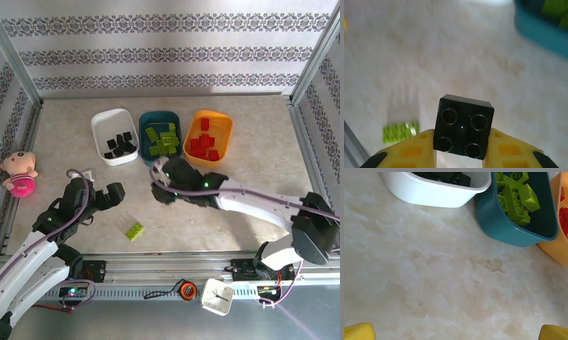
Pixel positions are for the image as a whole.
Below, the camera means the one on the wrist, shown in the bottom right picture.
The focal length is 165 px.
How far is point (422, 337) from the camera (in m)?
0.208
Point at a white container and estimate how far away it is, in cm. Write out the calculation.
Position in the image: (433, 195)
Edge pixels: (388, 188), (487, 188)
Apparent span = 487 - 388 = 99 px
Real span ≈ 14.0 cm
Depth = focal length * real span / apparent span = 165 * 14.0 / 99 = 23.3 cm
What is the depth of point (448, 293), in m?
0.242
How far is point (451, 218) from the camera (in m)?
0.279
